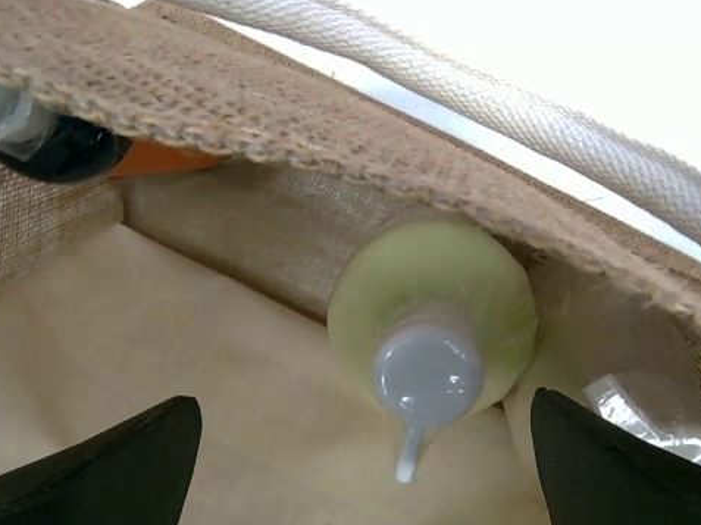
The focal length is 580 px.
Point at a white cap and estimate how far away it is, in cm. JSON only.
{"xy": [429, 366], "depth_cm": 15.8}
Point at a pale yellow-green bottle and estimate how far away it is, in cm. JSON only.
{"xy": [432, 305], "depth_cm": 18.0}
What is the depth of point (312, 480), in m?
0.256
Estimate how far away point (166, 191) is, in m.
0.316
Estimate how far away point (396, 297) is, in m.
0.192
